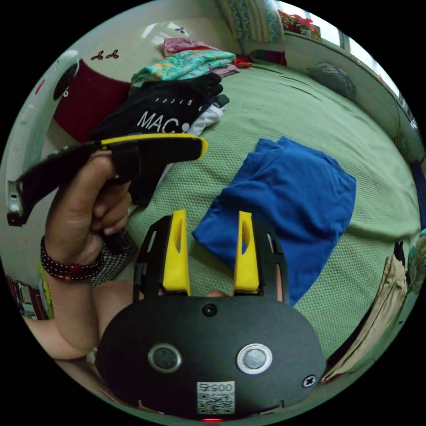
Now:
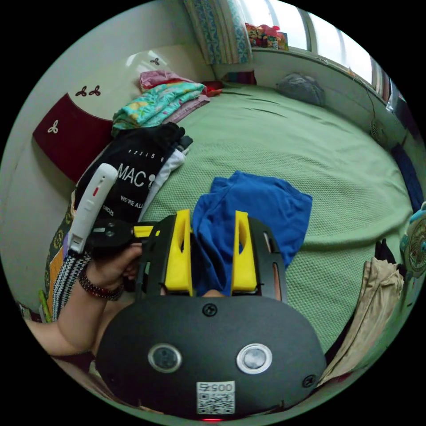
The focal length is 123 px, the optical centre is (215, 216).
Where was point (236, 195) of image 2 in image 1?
[289, 159]
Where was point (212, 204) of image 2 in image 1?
[262, 165]
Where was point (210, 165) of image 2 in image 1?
[251, 126]
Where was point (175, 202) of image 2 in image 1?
[211, 160]
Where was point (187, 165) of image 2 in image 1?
[224, 123]
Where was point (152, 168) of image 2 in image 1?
[187, 116]
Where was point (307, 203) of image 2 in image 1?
[353, 184]
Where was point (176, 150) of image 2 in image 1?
[213, 106]
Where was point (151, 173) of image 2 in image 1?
[185, 121]
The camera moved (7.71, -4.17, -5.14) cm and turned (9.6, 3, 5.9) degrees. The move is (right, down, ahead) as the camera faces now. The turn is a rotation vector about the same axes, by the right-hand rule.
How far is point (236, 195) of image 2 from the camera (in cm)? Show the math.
Same point in image 1: (289, 159)
Lens distortion: too large to triangulate
Depth ≈ 28.0 cm
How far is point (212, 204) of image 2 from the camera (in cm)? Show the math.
Same point in image 1: (262, 165)
Lens distortion: too large to triangulate
Depth ≈ 28.0 cm
